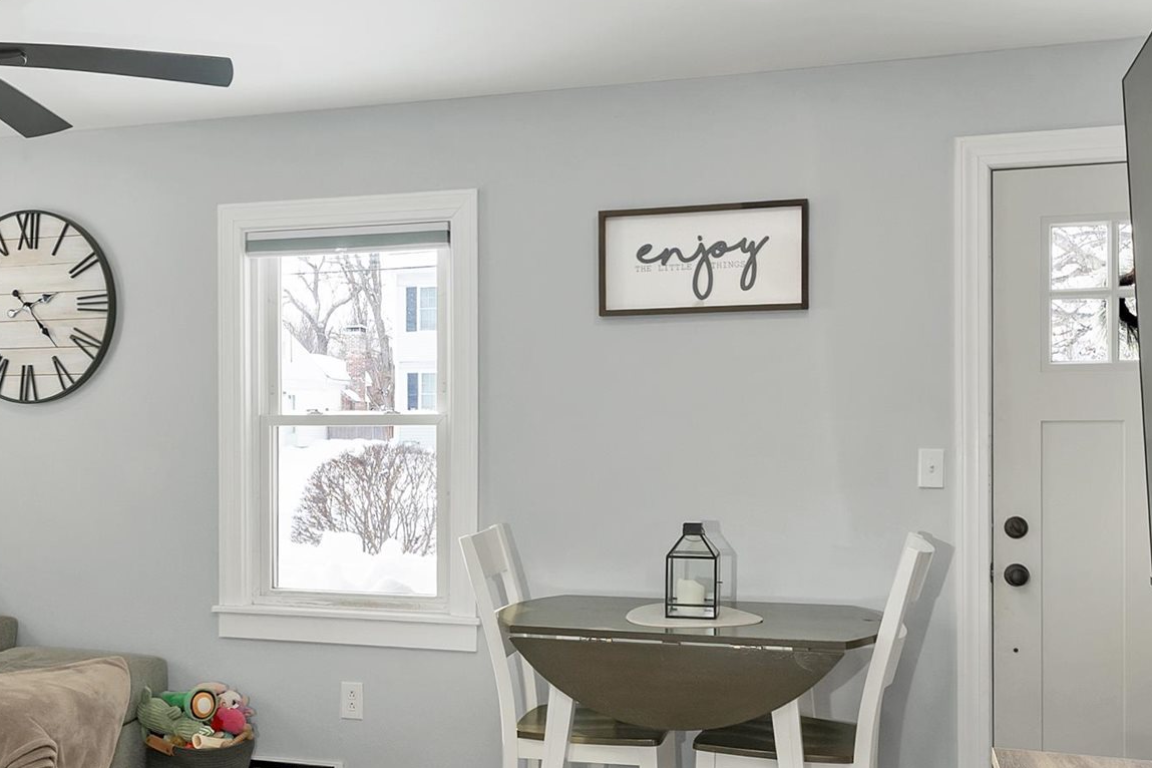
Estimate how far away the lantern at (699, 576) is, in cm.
345.7
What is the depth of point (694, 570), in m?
3.388
